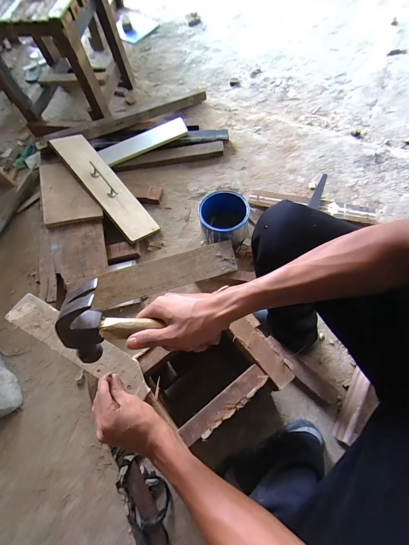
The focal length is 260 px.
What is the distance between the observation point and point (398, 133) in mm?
1048

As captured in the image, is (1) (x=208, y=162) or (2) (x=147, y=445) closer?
(2) (x=147, y=445)

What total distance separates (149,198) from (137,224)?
0.130 meters

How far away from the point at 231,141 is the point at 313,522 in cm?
114.3

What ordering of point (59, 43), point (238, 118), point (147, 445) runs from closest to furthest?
point (147, 445) < point (59, 43) < point (238, 118)

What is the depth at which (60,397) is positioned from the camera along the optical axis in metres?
0.741

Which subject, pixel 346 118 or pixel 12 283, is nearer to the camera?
pixel 12 283

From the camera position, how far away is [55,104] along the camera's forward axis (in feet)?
4.084

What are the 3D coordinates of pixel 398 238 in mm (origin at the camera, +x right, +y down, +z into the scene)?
(211, -37, 287)

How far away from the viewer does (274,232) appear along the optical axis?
364mm

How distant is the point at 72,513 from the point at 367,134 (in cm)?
155.1

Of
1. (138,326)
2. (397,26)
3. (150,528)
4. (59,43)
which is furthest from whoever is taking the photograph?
(397,26)

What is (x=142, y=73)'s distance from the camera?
1332mm

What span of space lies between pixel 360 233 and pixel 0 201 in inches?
46.67

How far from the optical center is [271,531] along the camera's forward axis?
10.26 inches

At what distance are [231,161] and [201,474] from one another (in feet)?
3.327

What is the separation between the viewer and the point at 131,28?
1.522m

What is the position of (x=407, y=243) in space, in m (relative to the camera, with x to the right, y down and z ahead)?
(0.216, -0.031, 0.282)

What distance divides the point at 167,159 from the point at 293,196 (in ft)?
1.648

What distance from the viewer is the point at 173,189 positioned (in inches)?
39.89

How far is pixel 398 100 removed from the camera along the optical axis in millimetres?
1122

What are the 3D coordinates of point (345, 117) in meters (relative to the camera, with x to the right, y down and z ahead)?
(0.604, -0.664, 1.133)
